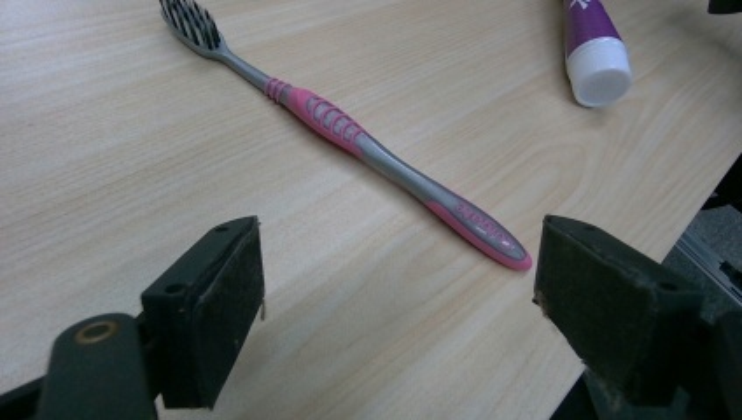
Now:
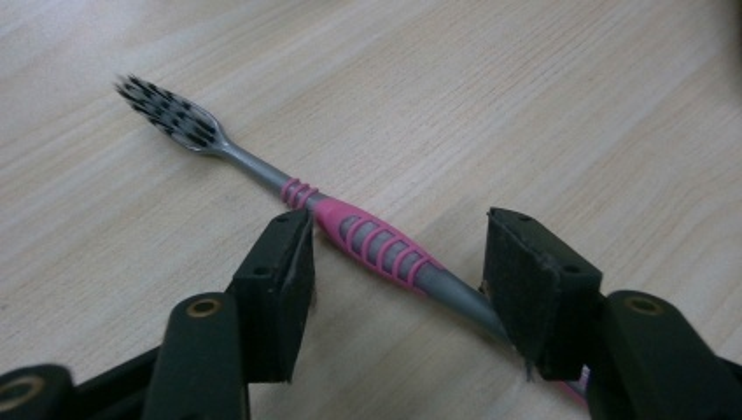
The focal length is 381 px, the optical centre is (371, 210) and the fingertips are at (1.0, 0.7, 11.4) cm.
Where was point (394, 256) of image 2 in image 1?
[341, 125]
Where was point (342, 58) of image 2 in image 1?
[312, 24]
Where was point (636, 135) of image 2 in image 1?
[500, 101]
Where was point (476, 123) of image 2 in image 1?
[401, 76]
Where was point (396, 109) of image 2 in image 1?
[347, 59]
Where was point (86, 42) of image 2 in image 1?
out of view
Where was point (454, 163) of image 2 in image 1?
[385, 94]
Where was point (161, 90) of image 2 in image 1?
[192, 1]
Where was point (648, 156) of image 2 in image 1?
[507, 113]
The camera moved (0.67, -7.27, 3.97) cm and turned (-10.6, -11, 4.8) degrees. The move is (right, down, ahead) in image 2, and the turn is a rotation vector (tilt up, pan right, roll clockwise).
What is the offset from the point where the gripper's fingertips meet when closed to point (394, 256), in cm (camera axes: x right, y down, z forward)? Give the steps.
In image 1: (341, 125)
Lens distortion: small
With the camera's turn undone = (341, 125) rotated by (10.6, 11, -4.8) degrees = (404, 46)
Shift in y = 46 - 256 = -210 px
Pixels from centre = 46 - 210 = -164 px
Depth = (focal length × move down - pixels from centre × move ahead) / shift = (381 × (-7.27) - (-164) × 3.97) / (-210) = (-2769.87 - (-651.08)) / (-210) = -2118.79 / (-210) = 10.1 cm
Right of the camera = (x - centre x) × depth / focal length = (394 - 371) × 10.1 / 381 = 0.6 cm
Down from the camera = (y - centre y) × depth / focal length = (256 - 210) × 10.1 / 381 = 1.2 cm
From the fingertips = (right, down, depth) - fingertips = (0.6, 1.2, 10.1) - (1.0, 0.7, 11.4) = (-0.4, 0.5, -1.3) cm
Would the fingertips close on that exact spot? yes
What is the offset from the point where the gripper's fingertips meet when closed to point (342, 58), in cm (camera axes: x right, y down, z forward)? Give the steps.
In image 1: (312, 24)
Lens distortion: small
With the camera's turn undone = (312, 24) rotated by (10.6, 11, -4.8) degrees = (363, -66)
Shift in y = -66 - 58 = -124 px
Pixels from centre = -66 - 210 = -276 px
Depth = (focal length × move down - pixels from centre × move ahead) / shift = (381 × (-7.27) - (-276) × 3.97) / (-124) = (-2769.87 - (-1095.72)) / (-124) = -1674.15 / (-124) = 13.5 cm
Right of the camera = (x - centre x) × depth / focal length = (342 - 371) × 13.5 / 381 = -1.0 cm
Down from the camera = (y - centre y) × depth / focal length = (58 - 210) × 13.5 / 381 = -5.4 cm
From the fingertips = (right, down, depth) - fingertips = (-1.0, -5.4, 13.5) - (1.0, 0.7, 11.4) = (-2.0, -6.1, 2.1) cm
Would the fingertips close on that exact spot? no
